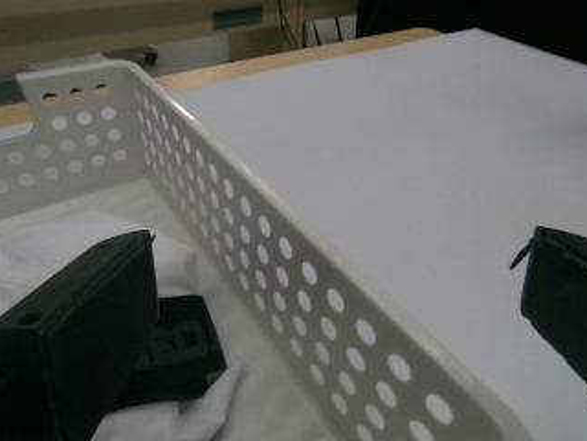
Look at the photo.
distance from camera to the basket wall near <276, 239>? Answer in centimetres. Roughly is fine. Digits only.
16
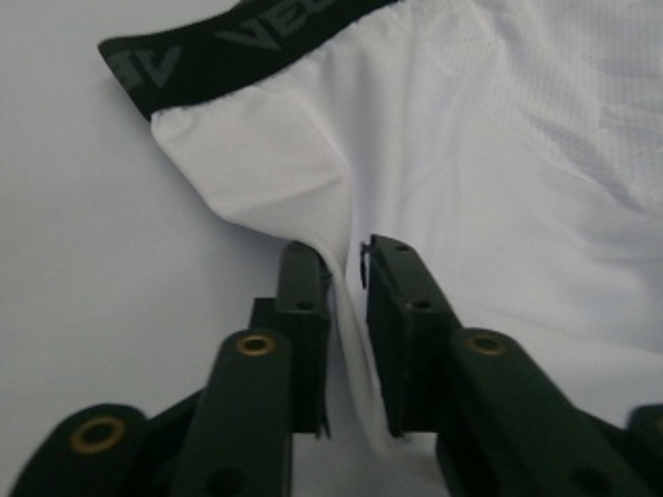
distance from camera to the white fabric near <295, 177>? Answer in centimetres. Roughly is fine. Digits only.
15
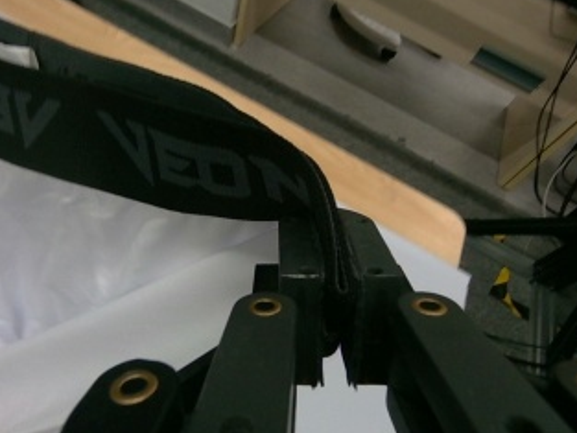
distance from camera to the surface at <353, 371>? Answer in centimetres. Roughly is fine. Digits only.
8
